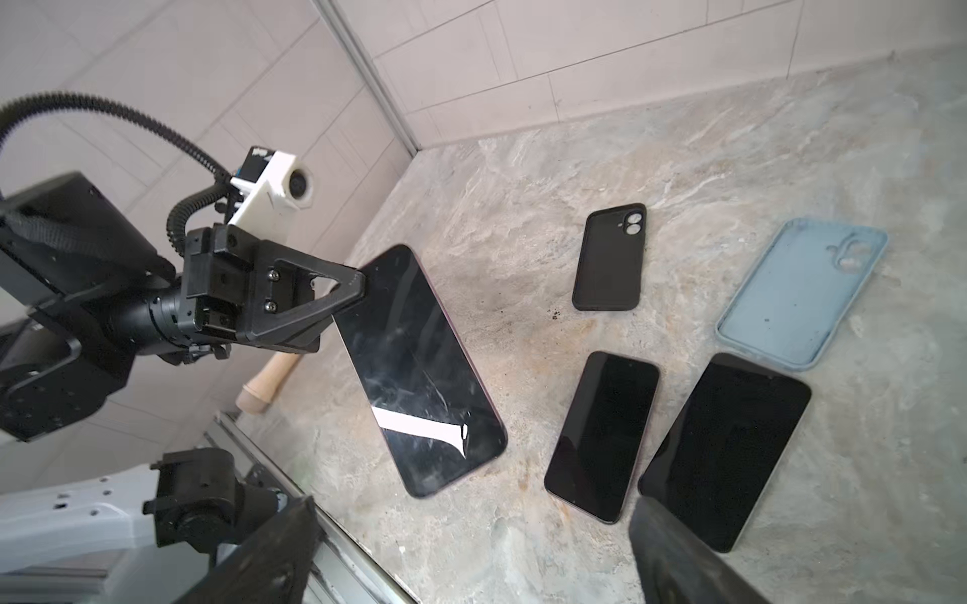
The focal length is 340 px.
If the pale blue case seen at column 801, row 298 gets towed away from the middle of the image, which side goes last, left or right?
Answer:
Left.
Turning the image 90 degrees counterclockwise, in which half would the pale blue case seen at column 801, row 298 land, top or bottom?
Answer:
Top.
